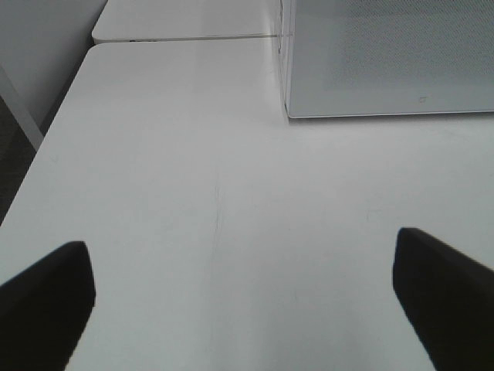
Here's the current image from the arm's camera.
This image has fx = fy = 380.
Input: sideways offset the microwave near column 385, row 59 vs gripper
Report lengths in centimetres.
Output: Just about 17.2 centimetres to the right.
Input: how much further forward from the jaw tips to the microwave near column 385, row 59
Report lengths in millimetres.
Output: That'd be 371 millimetres.
